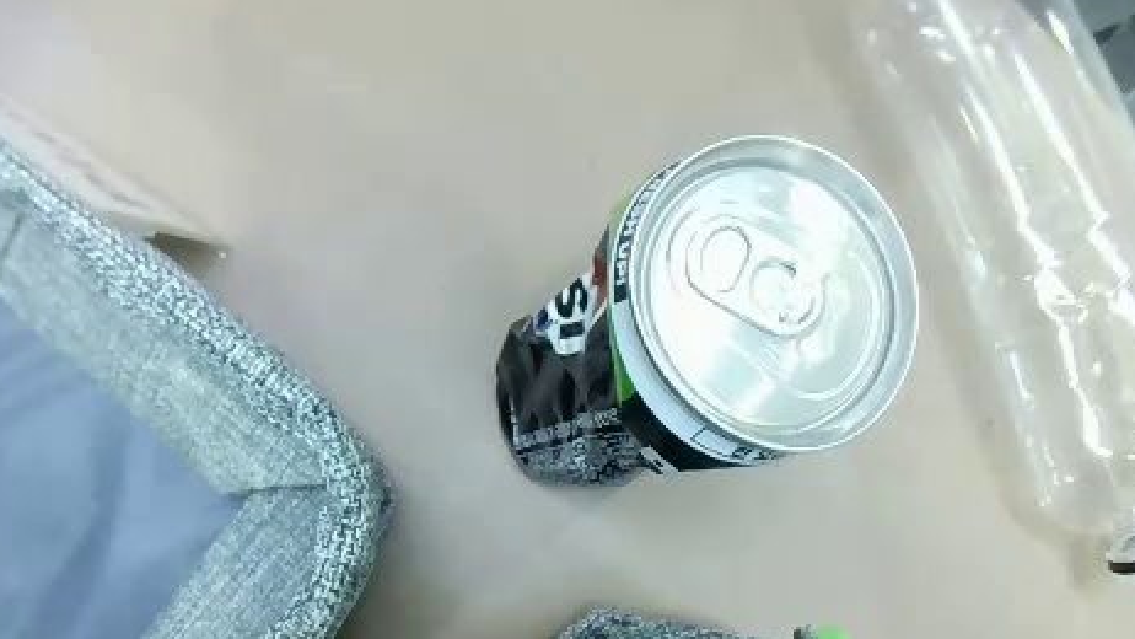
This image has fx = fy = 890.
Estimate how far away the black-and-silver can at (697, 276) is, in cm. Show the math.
Actual size ~ 5.0 cm
Edge pixels: (682, 163), (723, 465)
Apparent size = sqrt((723 - 682)**2 + (465 - 163)**2) = 305 px
Depth = focal length * actual size / apparent size = 890 * 5.0 / 305 = 14.6 cm
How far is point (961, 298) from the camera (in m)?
0.29
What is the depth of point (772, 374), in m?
0.14
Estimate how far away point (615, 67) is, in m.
0.28
